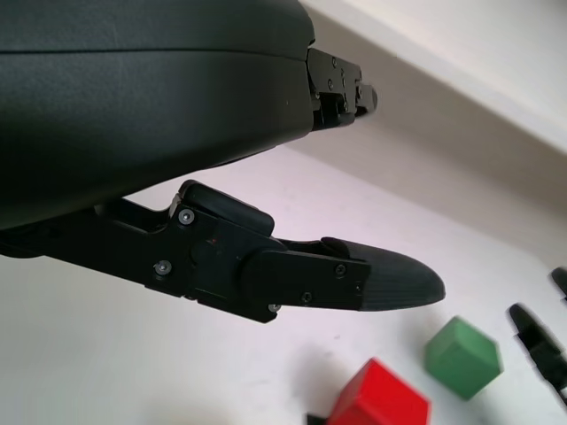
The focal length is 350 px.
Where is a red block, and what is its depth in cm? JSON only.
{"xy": [376, 397], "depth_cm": 21.7}
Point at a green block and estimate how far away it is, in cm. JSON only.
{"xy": [462, 356], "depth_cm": 32.2}
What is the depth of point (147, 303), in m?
0.26
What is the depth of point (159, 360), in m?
0.23
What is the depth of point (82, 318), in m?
0.23
